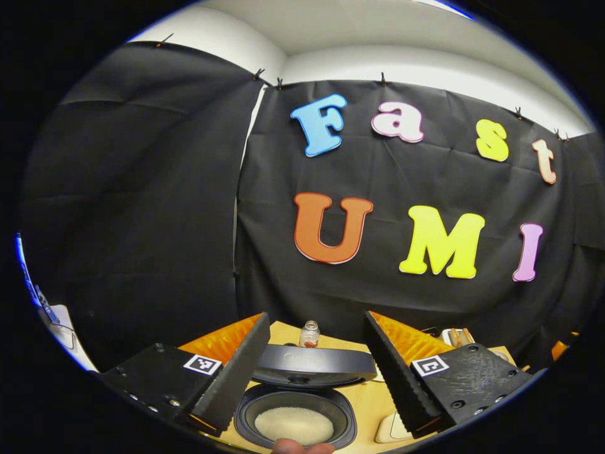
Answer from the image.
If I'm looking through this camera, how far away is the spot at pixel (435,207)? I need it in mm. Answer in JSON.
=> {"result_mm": 625}
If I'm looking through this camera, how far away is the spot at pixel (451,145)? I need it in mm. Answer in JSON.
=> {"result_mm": 572}
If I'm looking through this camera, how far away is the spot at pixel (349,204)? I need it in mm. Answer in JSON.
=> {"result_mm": 753}
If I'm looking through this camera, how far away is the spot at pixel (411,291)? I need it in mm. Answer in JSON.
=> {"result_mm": 647}
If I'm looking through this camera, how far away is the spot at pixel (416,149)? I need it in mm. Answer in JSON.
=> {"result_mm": 640}
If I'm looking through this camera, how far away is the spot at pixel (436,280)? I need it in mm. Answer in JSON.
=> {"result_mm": 613}
